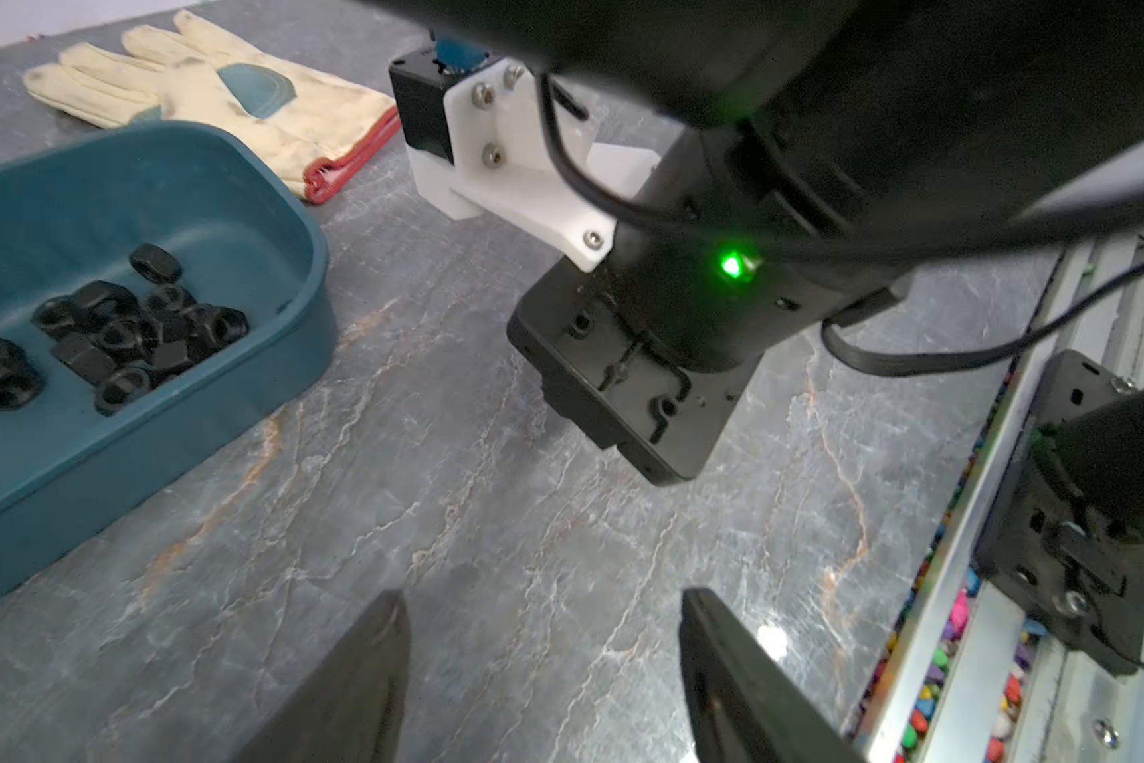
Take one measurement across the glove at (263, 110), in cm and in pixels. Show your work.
Real size ≈ 25.4 cm
Edge pixels: (76, 44), (375, 151)
Size in the image = √((375 - 76)² + (151 - 44)²) = 318 px
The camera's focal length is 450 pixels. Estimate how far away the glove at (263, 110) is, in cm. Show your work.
Distance from the camera = focal length · real size / size in the image = 450 · 25.4 / 318 = 35.9 cm
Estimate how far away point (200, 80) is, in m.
0.333
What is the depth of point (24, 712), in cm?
16.6
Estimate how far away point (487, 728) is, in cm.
17.8
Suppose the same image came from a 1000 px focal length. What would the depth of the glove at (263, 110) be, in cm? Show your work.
Distance from the camera = focal length · real size / size in the image = 1000 · 25.4 / 318 = 79.9 cm
